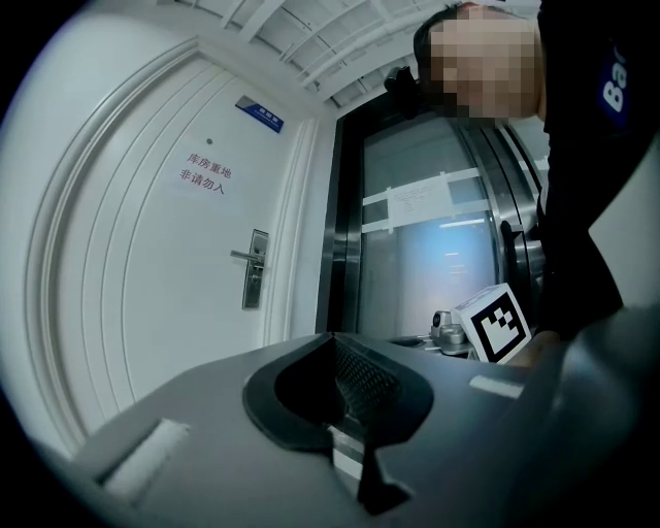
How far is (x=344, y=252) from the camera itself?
3.044 ft

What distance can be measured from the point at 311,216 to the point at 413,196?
56.6 cm

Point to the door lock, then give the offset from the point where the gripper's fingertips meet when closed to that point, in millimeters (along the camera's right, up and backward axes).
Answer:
[253,269], offset (-337, 19, -491)

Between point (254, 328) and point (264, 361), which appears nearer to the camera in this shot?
point (264, 361)

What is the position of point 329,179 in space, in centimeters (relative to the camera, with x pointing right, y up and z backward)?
(-2.2, 56.3, -99.7)

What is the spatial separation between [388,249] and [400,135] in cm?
85.0

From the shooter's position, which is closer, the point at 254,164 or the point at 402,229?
the point at 254,164

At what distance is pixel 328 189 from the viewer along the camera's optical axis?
38.69 inches

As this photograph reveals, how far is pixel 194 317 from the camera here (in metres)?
0.417

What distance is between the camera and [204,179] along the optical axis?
0.456m

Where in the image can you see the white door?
(155, 279)

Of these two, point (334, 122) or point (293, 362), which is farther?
point (334, 122)

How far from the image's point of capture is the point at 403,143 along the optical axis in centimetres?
84.0

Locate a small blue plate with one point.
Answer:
[259,114]

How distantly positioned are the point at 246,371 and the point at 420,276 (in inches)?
29.56

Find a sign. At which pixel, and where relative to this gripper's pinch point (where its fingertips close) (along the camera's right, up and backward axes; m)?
(204, 173), offset (-0.505, 0.395, -0.344)

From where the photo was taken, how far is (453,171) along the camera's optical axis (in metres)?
0.617

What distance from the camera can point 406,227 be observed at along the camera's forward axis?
0.747 meters

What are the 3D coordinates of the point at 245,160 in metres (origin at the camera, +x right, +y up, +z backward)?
(-0.399, 0.466, -0.585)

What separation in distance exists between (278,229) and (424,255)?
68.8 cm

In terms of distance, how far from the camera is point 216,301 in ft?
1.585
